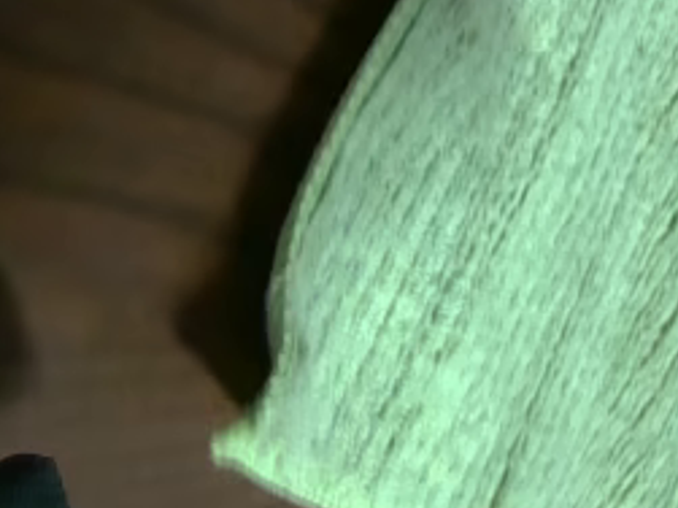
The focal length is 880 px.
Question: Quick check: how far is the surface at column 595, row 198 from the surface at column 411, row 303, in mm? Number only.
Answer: 62

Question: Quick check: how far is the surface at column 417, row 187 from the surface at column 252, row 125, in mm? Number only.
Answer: 37

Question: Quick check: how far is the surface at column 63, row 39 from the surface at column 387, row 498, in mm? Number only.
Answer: 105

